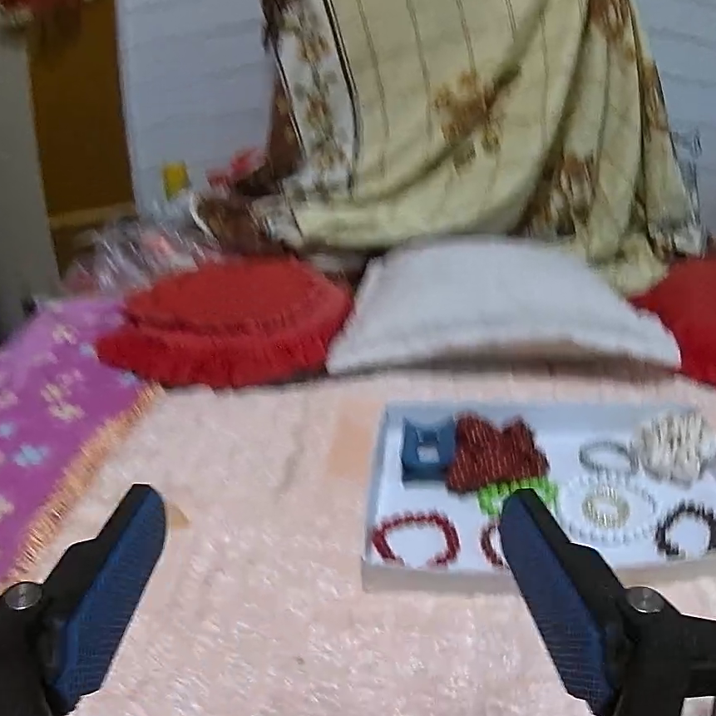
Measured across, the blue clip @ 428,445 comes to 0.05 m.
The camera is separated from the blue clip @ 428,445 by 0.45 m.
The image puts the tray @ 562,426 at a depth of 0.47 m.
